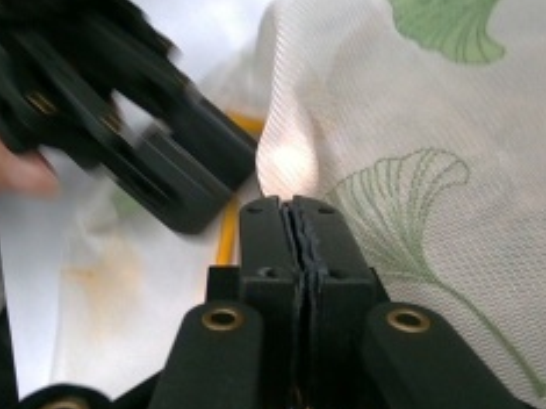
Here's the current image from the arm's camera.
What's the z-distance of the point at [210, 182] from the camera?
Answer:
Approximately 6.6 in.
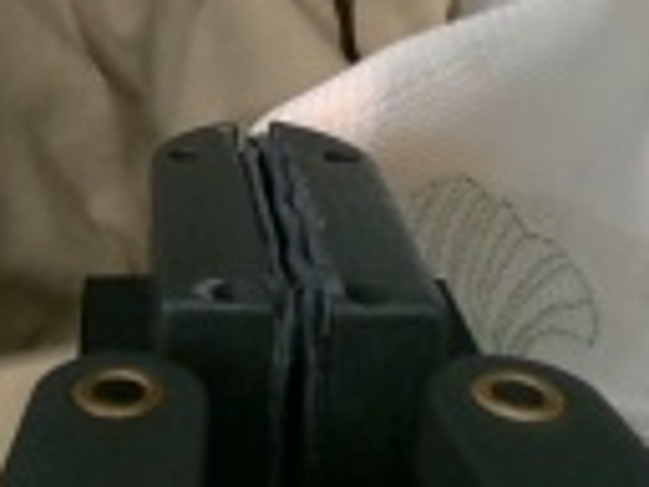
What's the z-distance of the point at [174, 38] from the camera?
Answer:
Approximately 8.8 in.
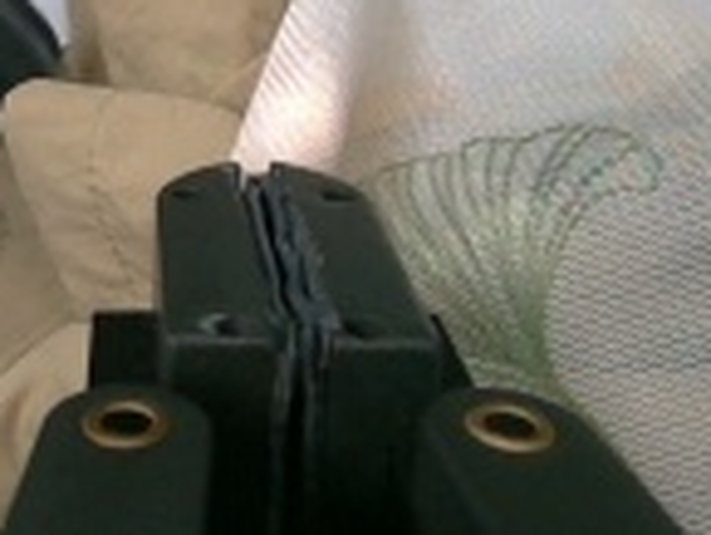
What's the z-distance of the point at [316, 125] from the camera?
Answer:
Approximately 7.0 in.
